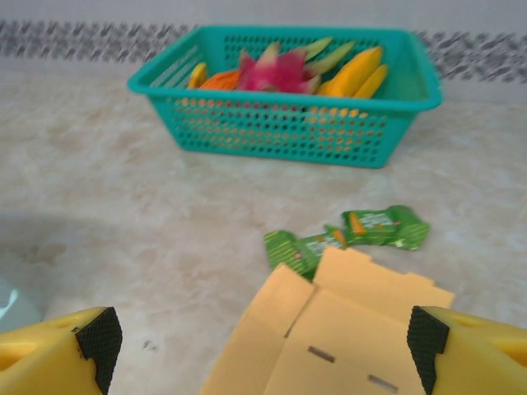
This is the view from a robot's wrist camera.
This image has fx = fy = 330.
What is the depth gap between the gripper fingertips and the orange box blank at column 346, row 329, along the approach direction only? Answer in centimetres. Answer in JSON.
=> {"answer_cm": 10.6}
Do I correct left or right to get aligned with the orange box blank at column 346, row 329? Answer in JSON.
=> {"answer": "right"}
